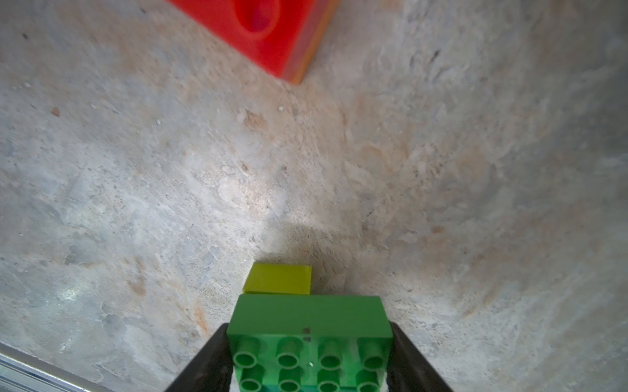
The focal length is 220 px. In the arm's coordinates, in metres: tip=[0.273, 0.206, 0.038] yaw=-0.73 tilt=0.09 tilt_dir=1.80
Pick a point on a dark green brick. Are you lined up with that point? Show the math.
Dark green brick: at (308, 316)
Going straight down, the gripper lands at: (305, 333)
Gap right in the image ≈ 0.002 m
Gap up in the image ≈ 0.016 m
Image right, in the arm's axes = (cos(yaw), sin(yaw)) = (cos(-0.73), sin(-0.73)) = (0.745, -0.667)
Image up, in the arm's axes = (-sin(yaw), cos(yaw)) = (0.667, 0.745)
Move = gap right * image right + gap up * image up = 0.002 * (0.745, -0.667) + 0.016 * (0.667, 0.745) = (0.012, 0.011) m
Goal = tip + move = (0.273, 0.206) + (0.012, 0.011) = (0.285, 0.217) m
Length of the move = sqrt(0.012^2 + 0.011^2) = 0.016 m
Lined up (within 0.02 m)? 0.016 < 0.02, so yes
